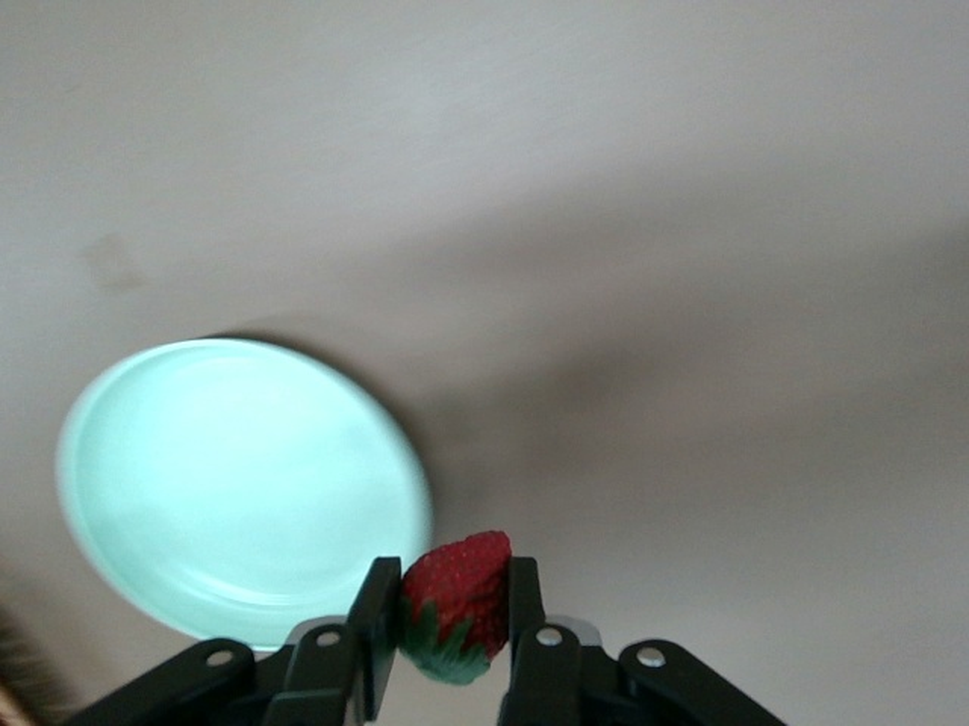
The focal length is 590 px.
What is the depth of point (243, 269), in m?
0.303
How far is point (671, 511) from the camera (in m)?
0.340
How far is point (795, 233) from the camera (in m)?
0.285
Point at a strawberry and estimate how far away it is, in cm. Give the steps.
Location: (458, 602)
Edge pixels: (449, 682), (455, 542)
Apparent size = sqrt((455 - 449)^2 + (682 - 542)^2) = 140 px
Real size: about 3.4 cm
Depth = focal length * real size / apparent size = 590 * 3.4 / 140 = 14.3 cm
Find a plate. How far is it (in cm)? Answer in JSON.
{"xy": [226, 484], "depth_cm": 34.0}
